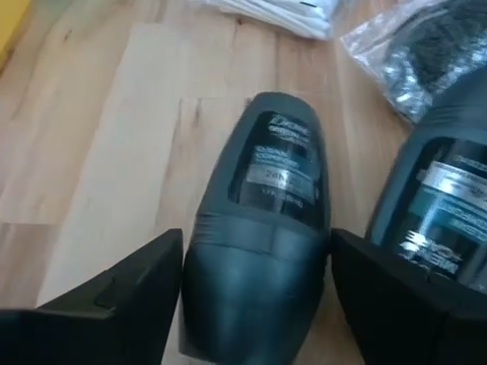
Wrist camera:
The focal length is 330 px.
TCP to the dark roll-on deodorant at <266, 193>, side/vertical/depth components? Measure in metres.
0.001 m right / 0.017 m up / 0.002 m forward
